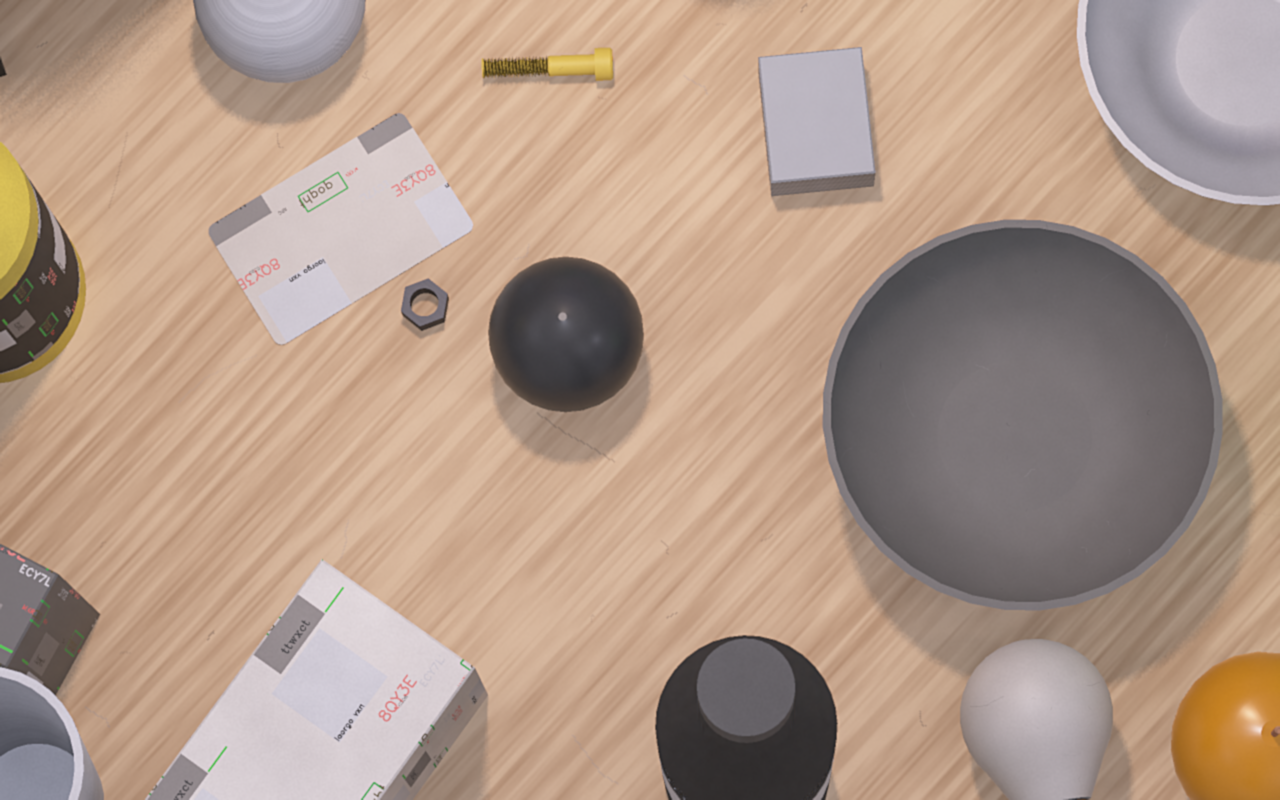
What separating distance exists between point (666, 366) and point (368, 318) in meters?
0.112

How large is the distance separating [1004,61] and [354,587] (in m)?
0.323

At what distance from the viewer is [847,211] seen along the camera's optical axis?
148.5 centimetres

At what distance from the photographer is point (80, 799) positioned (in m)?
1.347

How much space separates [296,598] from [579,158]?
21.4 cm

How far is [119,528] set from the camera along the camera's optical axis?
4.816 ft

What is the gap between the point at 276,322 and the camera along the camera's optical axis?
1481 millimetres

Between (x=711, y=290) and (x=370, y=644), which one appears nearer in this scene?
(x=370, y=644)

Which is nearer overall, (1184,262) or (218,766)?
(218,766)

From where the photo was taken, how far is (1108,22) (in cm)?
147.7

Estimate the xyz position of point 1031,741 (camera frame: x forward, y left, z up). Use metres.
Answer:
(1.391, -0.137, -0.119)

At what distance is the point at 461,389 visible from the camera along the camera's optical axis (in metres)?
1.475

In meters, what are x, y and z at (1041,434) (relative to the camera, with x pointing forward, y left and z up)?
(1.462, -0.147, -0.013)

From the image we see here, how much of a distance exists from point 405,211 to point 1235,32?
0.318m

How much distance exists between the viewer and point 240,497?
4.820ft

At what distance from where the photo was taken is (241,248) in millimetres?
1488
